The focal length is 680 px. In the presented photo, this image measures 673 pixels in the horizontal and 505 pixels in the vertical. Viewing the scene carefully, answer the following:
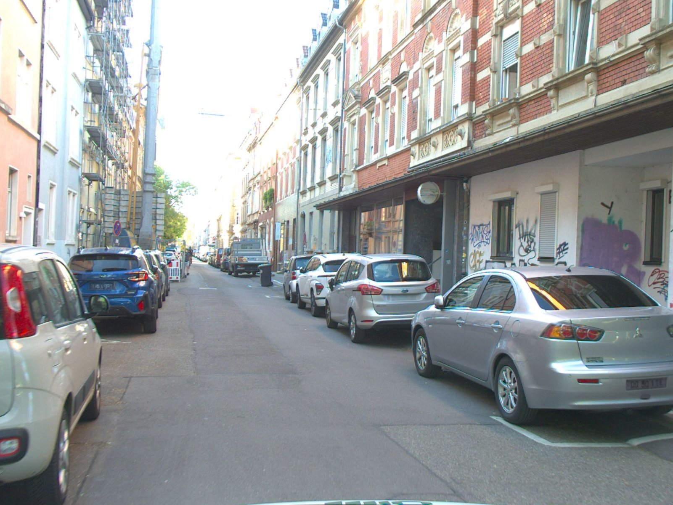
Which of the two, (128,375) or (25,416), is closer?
(25,416)

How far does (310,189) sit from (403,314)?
2771cm

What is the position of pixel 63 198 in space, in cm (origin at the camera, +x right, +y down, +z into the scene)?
(-1096, -209, 2741)

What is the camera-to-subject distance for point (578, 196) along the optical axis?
1260cm

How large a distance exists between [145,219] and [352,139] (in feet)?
38.9

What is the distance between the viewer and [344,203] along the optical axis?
26.8 meters

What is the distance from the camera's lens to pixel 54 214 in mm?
26390

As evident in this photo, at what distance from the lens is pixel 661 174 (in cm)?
1212

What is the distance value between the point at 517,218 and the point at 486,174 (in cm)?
192

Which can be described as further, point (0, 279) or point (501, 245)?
point (501, 245)

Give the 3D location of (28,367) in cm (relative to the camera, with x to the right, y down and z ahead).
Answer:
(-166, 59, 367)

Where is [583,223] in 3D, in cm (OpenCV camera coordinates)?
(458, -51, 1255)

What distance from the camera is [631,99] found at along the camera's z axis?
10.9m

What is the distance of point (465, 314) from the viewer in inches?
316

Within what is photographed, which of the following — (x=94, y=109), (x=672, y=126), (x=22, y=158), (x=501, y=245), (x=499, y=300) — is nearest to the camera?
(x=499, y=300)

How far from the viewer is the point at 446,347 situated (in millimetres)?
8534

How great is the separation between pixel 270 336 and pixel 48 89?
16.9 metres

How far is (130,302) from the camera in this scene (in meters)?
12.1

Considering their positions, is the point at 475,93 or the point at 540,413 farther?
the point at 475,93

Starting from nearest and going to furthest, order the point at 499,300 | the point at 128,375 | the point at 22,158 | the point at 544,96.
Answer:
the point at 499,300 < the point at 128,375 < the point at 544,96 < the point at 22,158

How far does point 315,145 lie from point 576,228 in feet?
90.7

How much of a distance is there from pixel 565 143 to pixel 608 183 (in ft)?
4.07

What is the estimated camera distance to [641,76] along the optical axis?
11.0m
